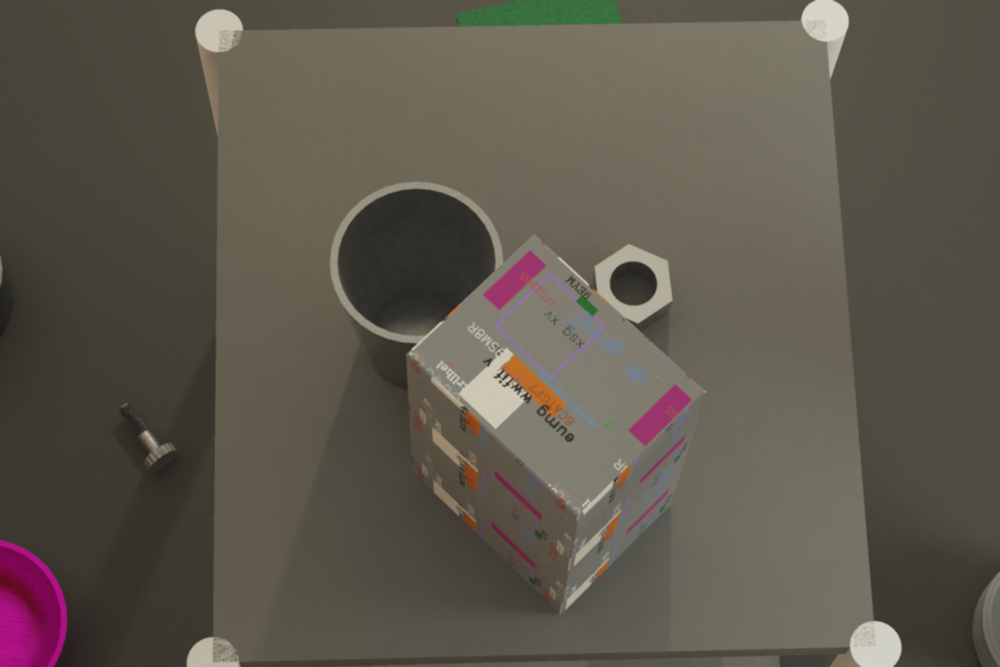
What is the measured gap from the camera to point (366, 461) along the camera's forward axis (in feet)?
3.503

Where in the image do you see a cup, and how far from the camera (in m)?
(408, 267), 1.070 m

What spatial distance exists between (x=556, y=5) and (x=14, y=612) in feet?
1.531

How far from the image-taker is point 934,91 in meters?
1.471

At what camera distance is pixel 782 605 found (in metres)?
1.050

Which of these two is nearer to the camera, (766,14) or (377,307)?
(377,307)

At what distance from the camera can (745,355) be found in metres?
1.087

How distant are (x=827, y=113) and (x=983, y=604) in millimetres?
343

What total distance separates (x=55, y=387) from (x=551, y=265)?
54.2 centimetres

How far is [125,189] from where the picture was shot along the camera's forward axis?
144.0 cm

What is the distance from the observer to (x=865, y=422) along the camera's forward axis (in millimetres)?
1401

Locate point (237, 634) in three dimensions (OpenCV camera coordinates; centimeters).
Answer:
(-11.0, 12.6, 104.1)

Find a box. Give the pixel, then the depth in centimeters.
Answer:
[548,422], 91.2 centimeters

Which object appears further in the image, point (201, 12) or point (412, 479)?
point (201, 12)

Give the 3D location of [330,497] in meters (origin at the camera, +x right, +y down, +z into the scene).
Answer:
(-0.073, 0.070, 1.062)

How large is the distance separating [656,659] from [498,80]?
37.0 cm

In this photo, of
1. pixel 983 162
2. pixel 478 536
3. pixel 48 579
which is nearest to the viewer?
pixel 478 536

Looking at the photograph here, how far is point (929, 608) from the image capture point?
1.366m

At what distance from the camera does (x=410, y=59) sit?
1.132 m
